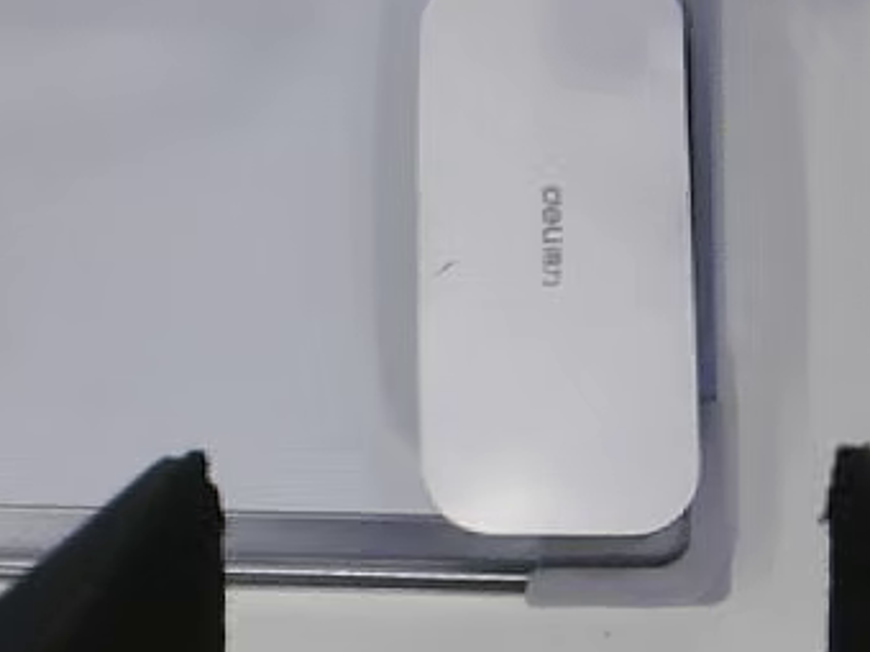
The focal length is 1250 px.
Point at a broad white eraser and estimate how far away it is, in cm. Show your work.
Pixel: (556, 287)
Edges: (420, 256), (688, 248)
Size in the image = √((688 - 420)² + (256 - 248)²) = 268 px
Real size ≈ 6.0 cm
Depth = focal length × real size / size in the image = 1250 × 6.0 / 268 = 28.0 cm
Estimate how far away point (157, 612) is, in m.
0.102
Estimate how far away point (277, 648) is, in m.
0.310
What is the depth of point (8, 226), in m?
0.320
